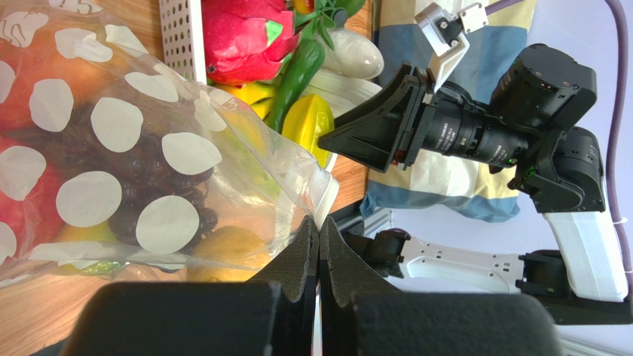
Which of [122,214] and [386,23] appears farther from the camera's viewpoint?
[386,23]

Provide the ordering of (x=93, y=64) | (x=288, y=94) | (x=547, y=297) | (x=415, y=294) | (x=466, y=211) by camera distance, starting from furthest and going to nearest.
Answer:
(x=466, y=211)
(x=547, y=297)
(x=288, y=94)
(x=93, y=64)
(x=415, y=294)

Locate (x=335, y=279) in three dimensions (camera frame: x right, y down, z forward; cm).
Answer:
(0.3, 2.3, 7.6)

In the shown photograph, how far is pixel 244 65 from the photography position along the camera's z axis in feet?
0.948

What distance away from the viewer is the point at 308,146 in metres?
0.349

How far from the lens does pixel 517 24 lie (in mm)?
617

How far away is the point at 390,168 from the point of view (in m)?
0.743

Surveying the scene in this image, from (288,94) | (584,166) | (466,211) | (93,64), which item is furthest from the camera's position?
(466,211)

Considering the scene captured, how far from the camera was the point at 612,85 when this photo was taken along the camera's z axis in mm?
604

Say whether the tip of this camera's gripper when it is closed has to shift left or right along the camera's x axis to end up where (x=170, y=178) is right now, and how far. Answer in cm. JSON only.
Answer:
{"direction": "left", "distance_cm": 7.3}

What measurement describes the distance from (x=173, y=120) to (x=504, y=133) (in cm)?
28.8

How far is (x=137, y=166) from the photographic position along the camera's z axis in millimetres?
159

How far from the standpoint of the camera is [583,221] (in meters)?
0.334

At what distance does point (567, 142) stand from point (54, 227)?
1.339 ft

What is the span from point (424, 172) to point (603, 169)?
40.1cm

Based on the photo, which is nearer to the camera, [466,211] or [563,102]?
[563,102]

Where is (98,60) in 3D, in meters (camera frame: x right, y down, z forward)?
(-0.127, -0.069, 0.181)

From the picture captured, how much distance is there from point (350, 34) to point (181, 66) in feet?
0.656

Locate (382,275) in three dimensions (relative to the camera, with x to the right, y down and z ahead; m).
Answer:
(0.117, 0.179, 0.613)

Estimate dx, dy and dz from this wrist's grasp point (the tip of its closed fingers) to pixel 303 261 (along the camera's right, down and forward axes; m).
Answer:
(-0.004, 0.004, -0.060)

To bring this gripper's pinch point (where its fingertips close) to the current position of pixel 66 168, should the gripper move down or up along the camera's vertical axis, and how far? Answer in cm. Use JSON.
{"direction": "up", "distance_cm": 2.5}

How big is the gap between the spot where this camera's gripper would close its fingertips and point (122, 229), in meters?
0.095

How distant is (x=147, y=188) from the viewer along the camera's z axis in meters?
0.157

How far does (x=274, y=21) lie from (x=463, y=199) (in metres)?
0.578

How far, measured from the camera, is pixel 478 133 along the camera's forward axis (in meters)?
0.311

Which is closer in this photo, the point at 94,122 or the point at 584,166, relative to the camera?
the point at 94,122
